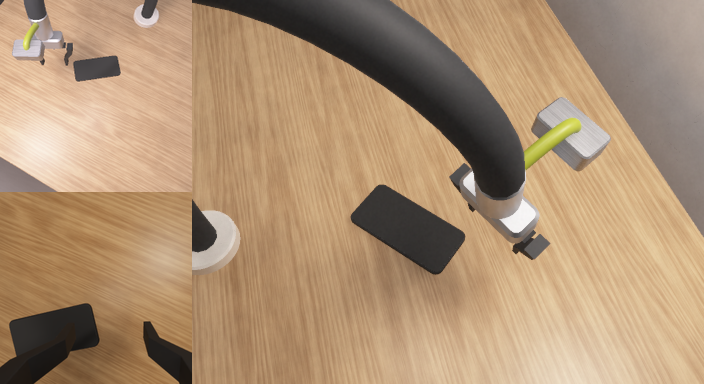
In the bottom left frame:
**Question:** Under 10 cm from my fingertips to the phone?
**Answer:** No

